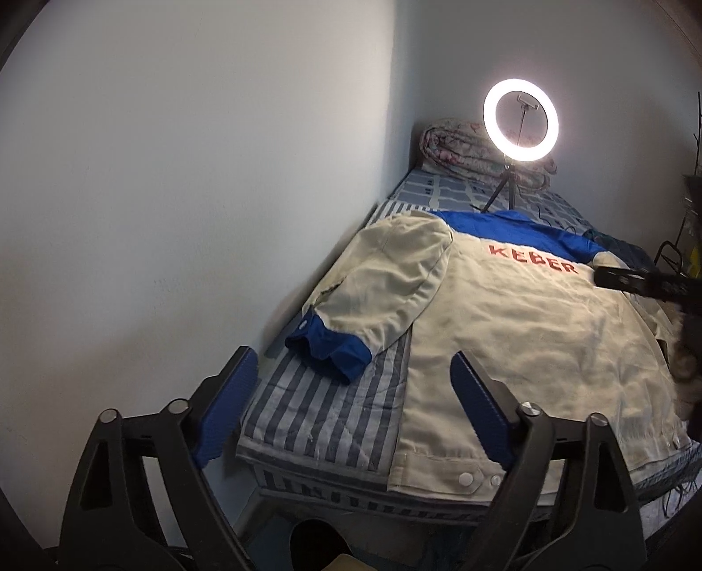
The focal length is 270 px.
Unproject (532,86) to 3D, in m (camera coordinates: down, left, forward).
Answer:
(-0.609, -0.562, 0.527)

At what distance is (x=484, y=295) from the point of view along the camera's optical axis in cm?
43.4

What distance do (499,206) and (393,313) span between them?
0.828 m

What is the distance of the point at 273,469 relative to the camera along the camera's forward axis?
0.771 ft

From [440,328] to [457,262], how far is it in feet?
0.657

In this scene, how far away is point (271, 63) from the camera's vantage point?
0.200m

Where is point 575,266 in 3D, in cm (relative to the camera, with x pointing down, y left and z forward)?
(-4.7, -60.3, 54.7)

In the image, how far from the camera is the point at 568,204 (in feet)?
4.067

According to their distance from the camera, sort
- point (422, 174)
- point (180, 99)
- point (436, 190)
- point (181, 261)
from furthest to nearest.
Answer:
point (422, 174)
point (436, 190)
point (181, 261)
point (180, 99)

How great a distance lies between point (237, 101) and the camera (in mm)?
183

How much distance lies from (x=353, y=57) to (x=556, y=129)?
0.697 meters

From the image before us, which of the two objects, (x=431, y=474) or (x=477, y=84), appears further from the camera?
(x=477, y=84)

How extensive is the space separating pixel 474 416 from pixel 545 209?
135.0 centimetres

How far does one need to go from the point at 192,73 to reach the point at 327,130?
28.2 cm

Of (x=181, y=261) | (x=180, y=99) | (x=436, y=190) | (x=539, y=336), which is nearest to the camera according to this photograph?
(x=180, y=99)

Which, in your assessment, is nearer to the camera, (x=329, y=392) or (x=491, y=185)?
(x=329, y=392)

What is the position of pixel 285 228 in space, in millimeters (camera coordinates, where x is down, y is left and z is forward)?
(-73, 85, 341)

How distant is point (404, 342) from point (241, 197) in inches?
10.44

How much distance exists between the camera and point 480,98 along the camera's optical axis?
119.7 cm

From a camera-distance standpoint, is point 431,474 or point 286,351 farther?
point 286,351

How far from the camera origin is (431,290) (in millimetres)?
426

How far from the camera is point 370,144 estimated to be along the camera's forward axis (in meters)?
0.607

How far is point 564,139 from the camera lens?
118.2 centimetres
